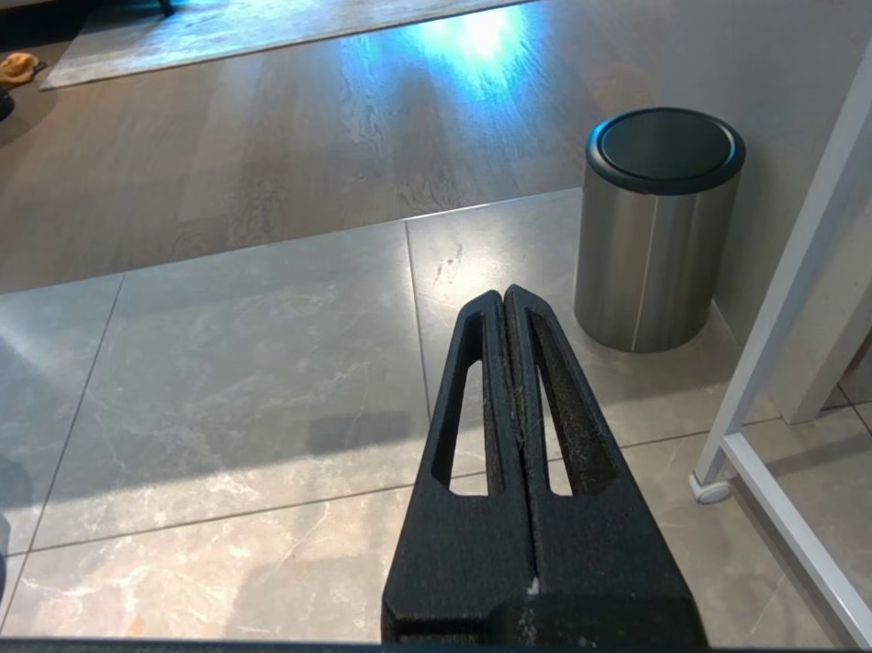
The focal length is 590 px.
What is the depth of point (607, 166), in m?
0.770
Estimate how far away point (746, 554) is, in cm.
71.9
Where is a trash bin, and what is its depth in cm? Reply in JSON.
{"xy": [664, 152], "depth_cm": 77.3}
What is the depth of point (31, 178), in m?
1.509
